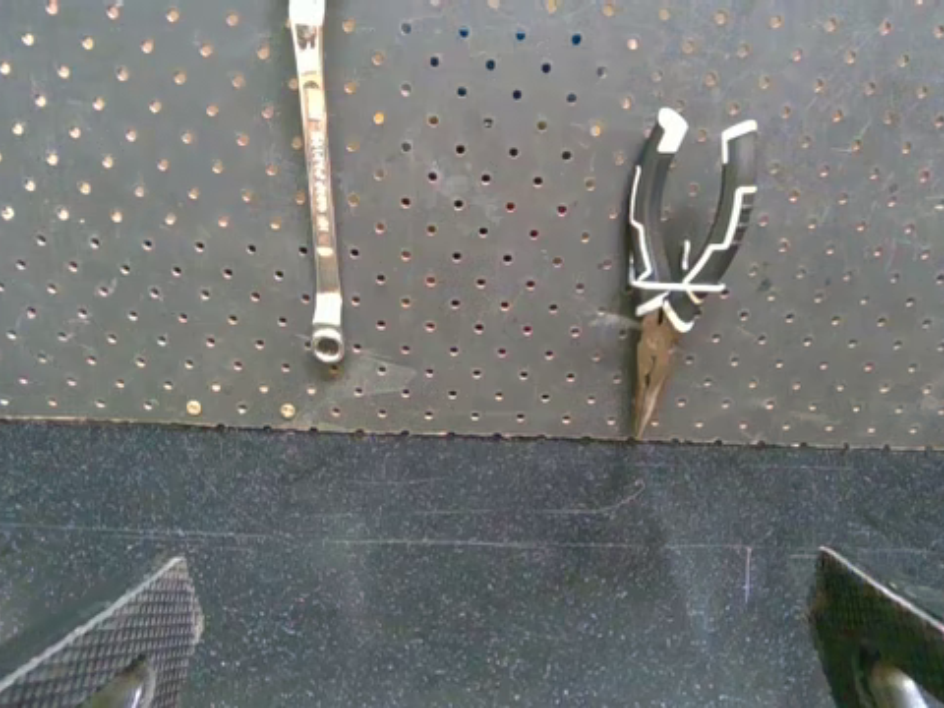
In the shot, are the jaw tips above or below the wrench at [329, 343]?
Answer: Below
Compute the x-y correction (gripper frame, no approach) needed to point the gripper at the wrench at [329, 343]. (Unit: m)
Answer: Left: 0.099 m, down: 0.070 m
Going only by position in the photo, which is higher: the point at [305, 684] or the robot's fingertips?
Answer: The robot's fingertips
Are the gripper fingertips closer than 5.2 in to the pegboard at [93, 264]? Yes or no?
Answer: No
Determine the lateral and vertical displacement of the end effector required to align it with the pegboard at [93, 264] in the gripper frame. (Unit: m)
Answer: Left: 0.216 m, down: 0.028 m
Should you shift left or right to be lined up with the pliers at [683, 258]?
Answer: Right
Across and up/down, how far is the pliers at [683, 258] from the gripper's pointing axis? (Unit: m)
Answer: Right: 0.084 m, down: 0.028 m
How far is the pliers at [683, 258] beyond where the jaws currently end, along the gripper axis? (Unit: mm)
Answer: ~251 mm
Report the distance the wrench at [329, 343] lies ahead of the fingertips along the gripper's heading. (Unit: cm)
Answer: ~22.7 cm
